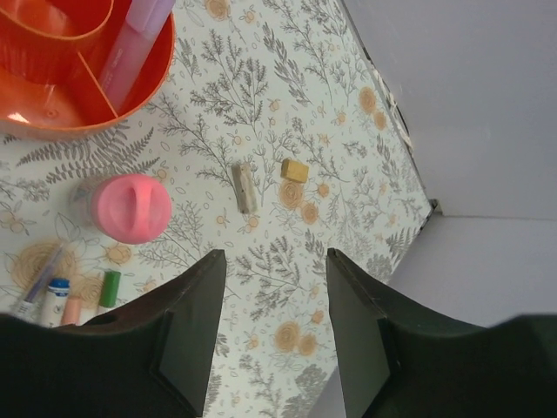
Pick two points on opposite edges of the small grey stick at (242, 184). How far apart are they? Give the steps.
Actual size ≈ 5.5 cm
Opposite edges: (239, 163), (248, 214)
Size in pixels = sqrt((248 - 239)^2 + (214 - 163)^2) = 52 px
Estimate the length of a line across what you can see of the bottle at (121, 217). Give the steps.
Actual size ≈ 3.7 cm
Opposite edges: (118, 176), (123, 242)
Size in pixels = sqrt((123 - 118)^2 + (242 - 176)^2) = 66 px
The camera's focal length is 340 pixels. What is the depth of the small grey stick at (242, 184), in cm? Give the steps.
Distance = focal length * actual size / size in pixels = 340 * 5.5 / 52 = 36.0 cm
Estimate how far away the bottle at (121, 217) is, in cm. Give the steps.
Distance = focal length * actual size / size in pixels = 340 * 3.7 / 66 = 19.1 cm
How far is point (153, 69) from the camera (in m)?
0.241
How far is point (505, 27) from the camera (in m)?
0.403
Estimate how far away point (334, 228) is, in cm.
47.9
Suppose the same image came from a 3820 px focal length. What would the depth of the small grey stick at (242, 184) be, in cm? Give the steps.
Distance = focal length * actual size / size in pixels = 3820 * 5.5 / 52 = 404.0 cm
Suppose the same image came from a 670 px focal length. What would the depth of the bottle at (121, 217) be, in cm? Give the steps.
Distance = focal length * actual size / size in pixels = 670 * 3.7 / 66 = 37.6 cm
